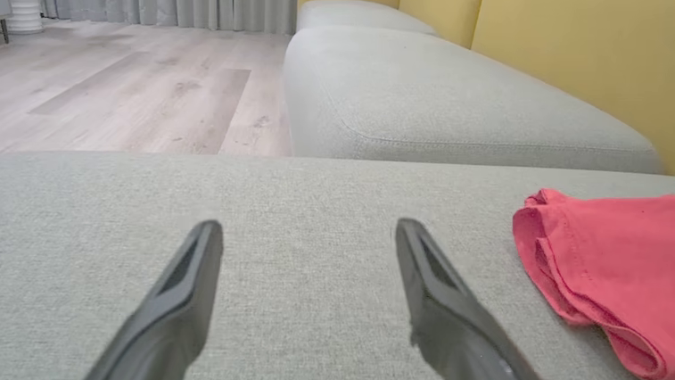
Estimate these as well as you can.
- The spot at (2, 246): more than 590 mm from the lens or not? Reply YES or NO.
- NO
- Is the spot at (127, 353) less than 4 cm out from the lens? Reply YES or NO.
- NO
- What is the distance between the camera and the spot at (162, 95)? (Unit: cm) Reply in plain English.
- Seen from the camera, the spot at (162, 95) lies at a depth of 178.3 cm.
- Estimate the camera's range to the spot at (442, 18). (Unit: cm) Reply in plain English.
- The spot at (442, 18) is at a depth of 190.2 cm.
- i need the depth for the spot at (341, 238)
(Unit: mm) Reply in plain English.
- Measured from the camera, the spot at (341, 238) is 299 mm away.
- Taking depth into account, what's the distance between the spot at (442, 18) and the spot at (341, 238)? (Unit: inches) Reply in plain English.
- Straight-line distance, the spot at (442, 18) to the spot at (341, 238): 72.1 in.
